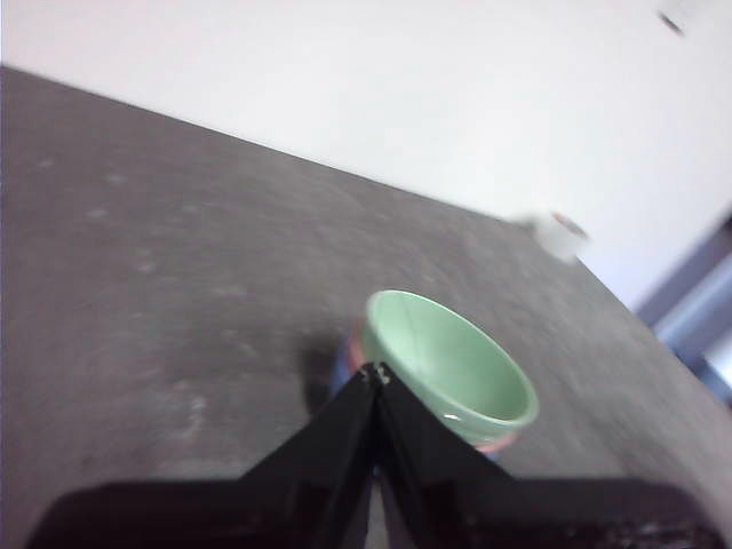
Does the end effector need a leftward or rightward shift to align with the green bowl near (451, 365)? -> right
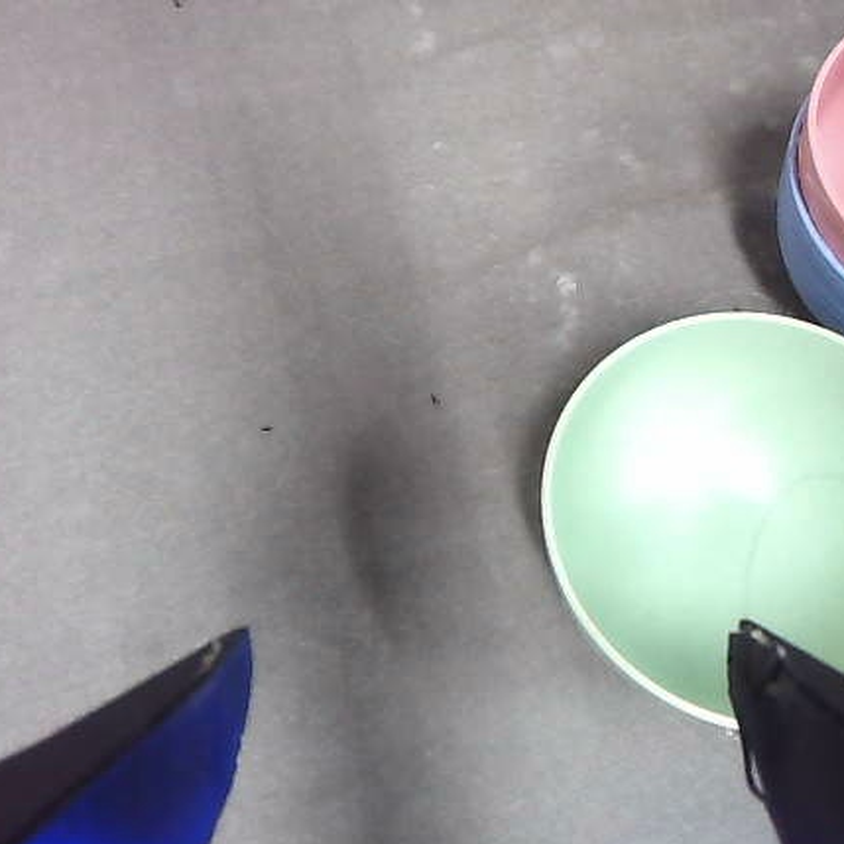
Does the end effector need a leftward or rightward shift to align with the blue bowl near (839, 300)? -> right
